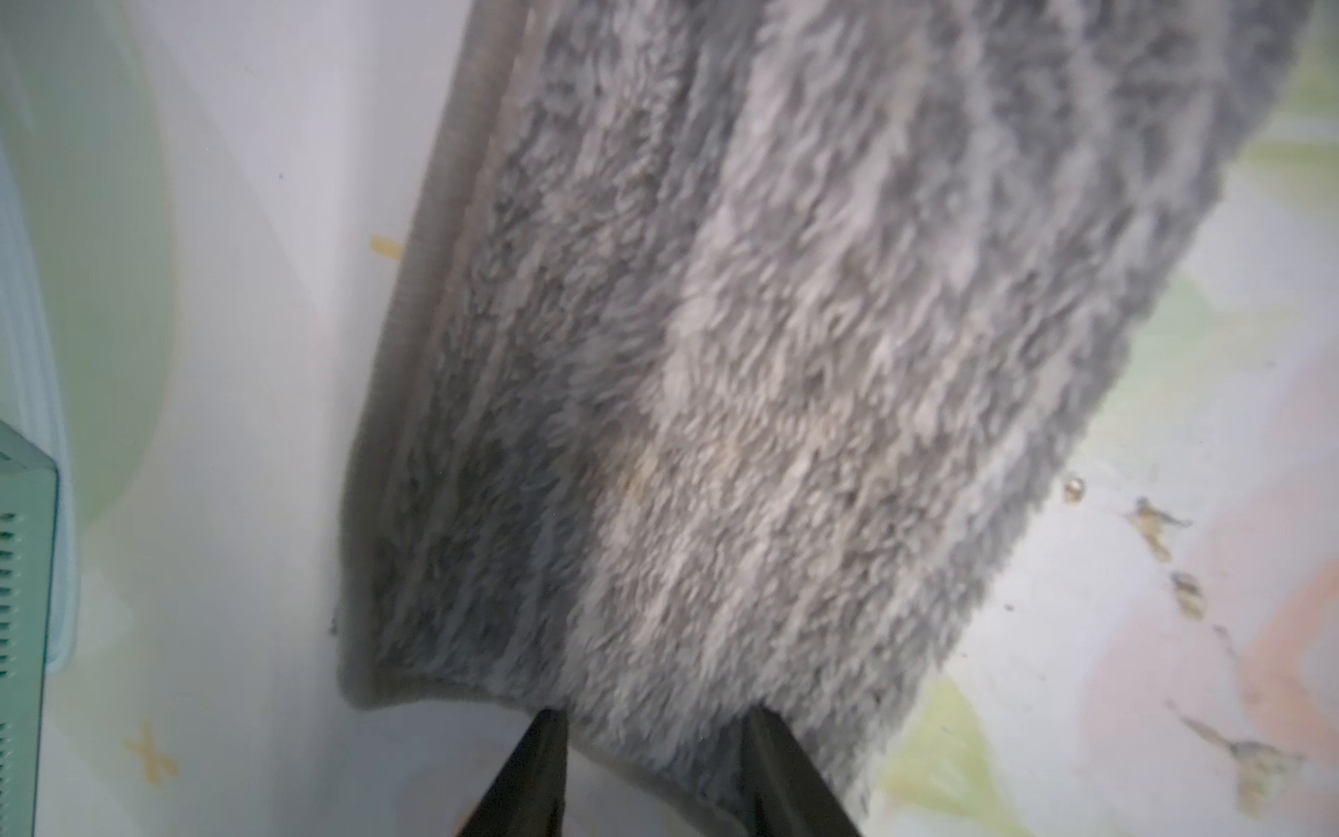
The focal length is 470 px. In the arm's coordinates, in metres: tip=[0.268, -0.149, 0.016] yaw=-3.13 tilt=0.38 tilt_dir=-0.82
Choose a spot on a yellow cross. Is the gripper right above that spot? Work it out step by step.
Yellow cross: pixel (160, 765)
Where the gripper would land: (659, 701)
Gap right in the image ≈ -0.164 m
Gap up in the image ≈ -0.055 m
Image right, in the arm's axes = (cos(yaw), sin(yaw)) = (cos(-3.13), sin(-3.13)) = (-1.000, -0.012)
Image up, in the arm's axes = (-sin(yaw), cos(yaw)) = (0.012, -1.000)
Move = gap right × image right + gap up × image up = -0.164 × (-1.000, -0.012) + (-0.055) × (0.012, -1.000) = (0.163, 0.057) m
New position = tip + move = (0.268, -0.149) + (0.163, 0.057) = (0.431, -0.092) m
Distance to move = √(0.163² + 0.057²) = 0.173 m
Lined up (within 0.02 m)? 0.173 ≥ 0.02, so no
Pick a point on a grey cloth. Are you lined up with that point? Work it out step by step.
Grey cloth: pixel (736, 498)
Where the gripper would land: (659, 701)
Gap right in the image ≈ 0.014 m
Gap up in the image ≈ 0.041 m
Image right, in the arm's axes = (cos(yaw), sin(yaw)) = (cos(-3.13), sin(-3.13)) = (-1.000, -0.012)
Image up, in the arm's axes = (-sin(yaw), cos(yaw)) = (0.012, -1.000)
Move = gap right × image right + gap up × image up = 0.014 × (-1.000, -0.012) + 0.041 × (0.012, -1.000) = (-0.014, -0.041) m
New position = tip + move = (0.268, -0.149) + (-0.014, -0.041) = (0.254, -0.190) m
Distance to move = √((-0.014)² + (-0.041)²) = 0.043 m
Lined up (within 0.02 m)? 0.043 ≥ 0.02, so no
